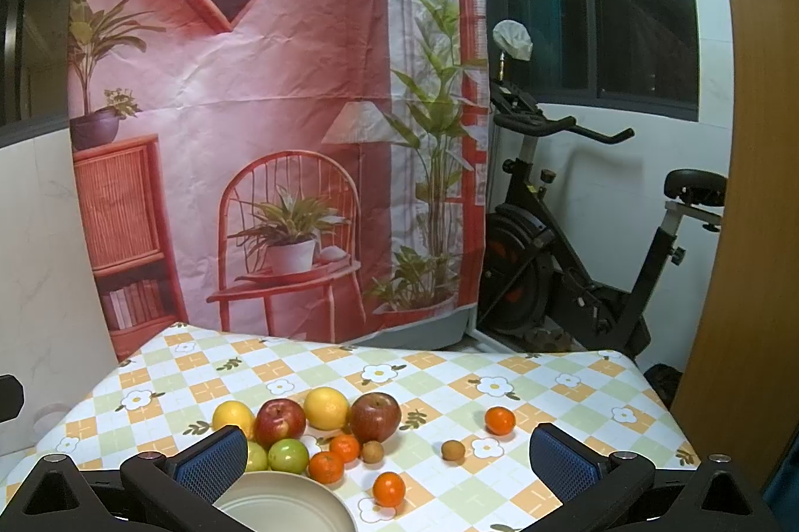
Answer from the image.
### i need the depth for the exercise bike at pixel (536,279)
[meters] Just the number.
1.491

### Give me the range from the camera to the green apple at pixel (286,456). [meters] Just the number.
0.460

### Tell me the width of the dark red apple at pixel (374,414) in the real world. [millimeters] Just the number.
63

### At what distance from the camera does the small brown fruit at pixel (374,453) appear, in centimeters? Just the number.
49.2

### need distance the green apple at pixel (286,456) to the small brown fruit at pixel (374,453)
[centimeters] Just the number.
10.1

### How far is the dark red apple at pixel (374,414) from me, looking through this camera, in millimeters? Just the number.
512

